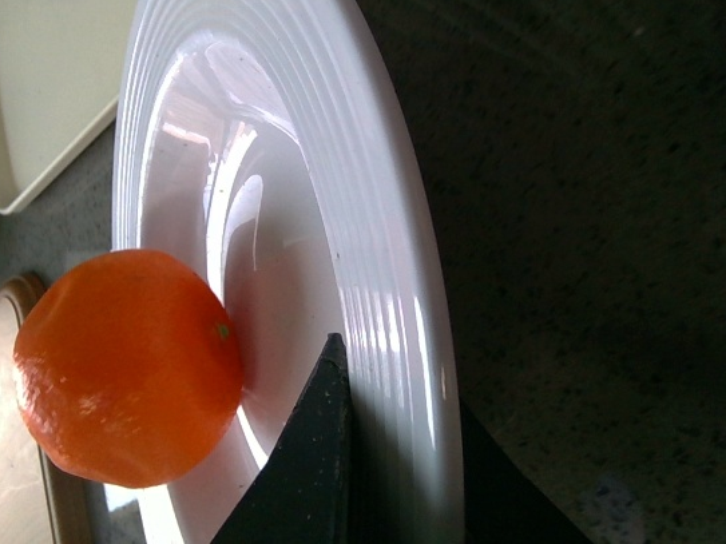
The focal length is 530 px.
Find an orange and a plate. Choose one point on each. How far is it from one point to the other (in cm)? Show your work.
Orange: pixel (130, 373), depth: about 13.6 cm
Plate: pixel (266, 169), depth: about 15.8 cm
Offset across the image: about 6.4 cm
Depth offset = 15.8 - 13.6 = 2.2 cm
Straight-line distance = sqrt(offset across the image^2 + depth offset^2) = sqrt(6.4^2 + 2.2^2) = 6.8 cm
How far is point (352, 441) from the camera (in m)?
0.079
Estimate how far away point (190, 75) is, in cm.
16.0
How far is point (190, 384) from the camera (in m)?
0.143
